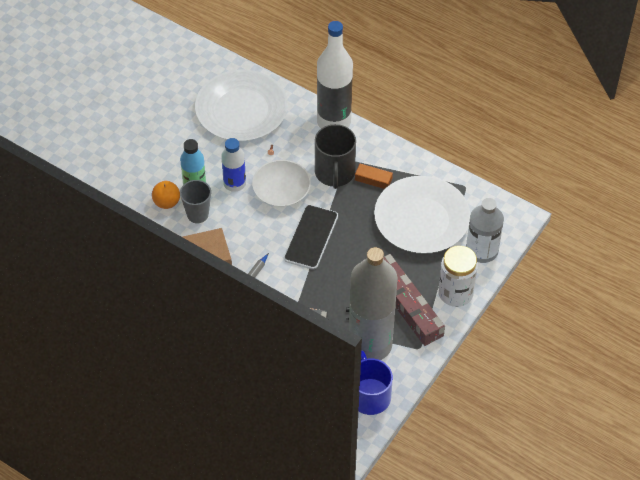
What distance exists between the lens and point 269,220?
3.31 m

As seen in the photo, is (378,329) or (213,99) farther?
(213,99)

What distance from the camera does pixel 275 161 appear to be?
3.36 m

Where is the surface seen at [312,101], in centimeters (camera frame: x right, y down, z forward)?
(-1.7, -30.9, 349.7)

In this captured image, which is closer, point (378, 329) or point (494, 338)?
point (378, 329)

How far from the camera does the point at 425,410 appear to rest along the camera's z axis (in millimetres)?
4117

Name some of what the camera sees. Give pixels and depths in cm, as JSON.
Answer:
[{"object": "bottle", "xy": [334, 80], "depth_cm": 330.1}]

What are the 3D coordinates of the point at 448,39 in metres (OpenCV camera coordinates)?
(0.400, -0.625, 4.881)

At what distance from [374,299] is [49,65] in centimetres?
108.4

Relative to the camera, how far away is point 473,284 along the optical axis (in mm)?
3137

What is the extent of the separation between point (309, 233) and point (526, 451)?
1.10m

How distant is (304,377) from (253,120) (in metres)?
0.95

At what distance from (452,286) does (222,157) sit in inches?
22.12

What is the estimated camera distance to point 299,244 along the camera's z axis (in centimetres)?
326.0

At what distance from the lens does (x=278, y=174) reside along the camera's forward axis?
3369 millimetres

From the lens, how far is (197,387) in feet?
9.68

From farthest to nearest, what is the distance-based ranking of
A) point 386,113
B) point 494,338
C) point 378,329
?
point 386,113 > point 494,338 > point 378,329

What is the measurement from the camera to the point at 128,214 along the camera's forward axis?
2.62 metres
